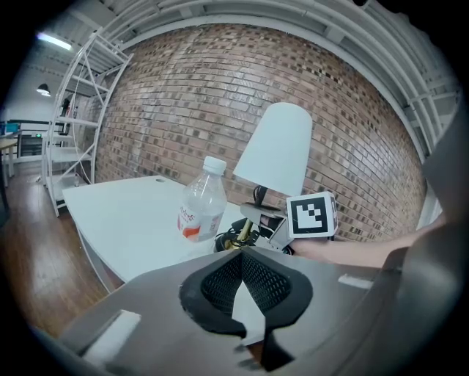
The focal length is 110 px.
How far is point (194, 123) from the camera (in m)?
0.633
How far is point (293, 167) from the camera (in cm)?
18.0
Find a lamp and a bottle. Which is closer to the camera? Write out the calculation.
Lamp: pixel (274, 158), depth ≈ 18.0 cm
Bottle: pixel (202, 206), depth ≈ 14.1 cm
Depths: 14.1 < 18.0
Answer: bottle
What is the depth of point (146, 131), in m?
0.668
